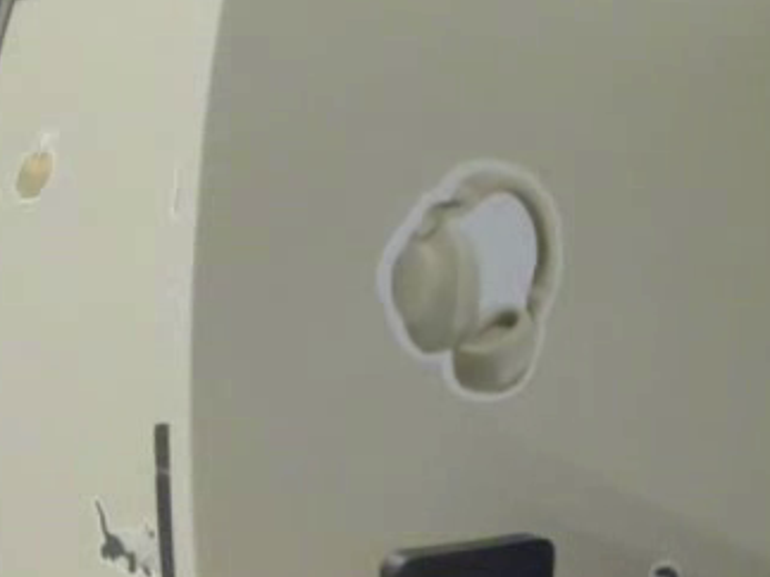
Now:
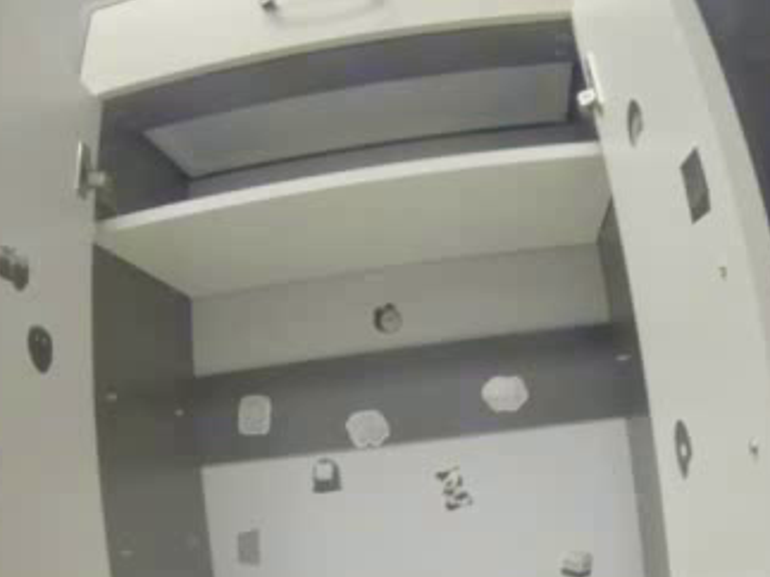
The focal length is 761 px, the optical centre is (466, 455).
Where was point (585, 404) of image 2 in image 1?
hidden
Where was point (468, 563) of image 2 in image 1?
out of view
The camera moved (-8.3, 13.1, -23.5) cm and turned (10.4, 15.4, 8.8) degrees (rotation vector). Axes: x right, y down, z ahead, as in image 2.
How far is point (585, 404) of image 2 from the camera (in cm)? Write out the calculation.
Same point in image 1: hidden, so can't triangulate
Estimated depth: about 77.4 cm
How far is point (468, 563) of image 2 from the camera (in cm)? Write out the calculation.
Same point in image 1: out of view, so can't triangulate
Estimated depth: about 78.6 cm
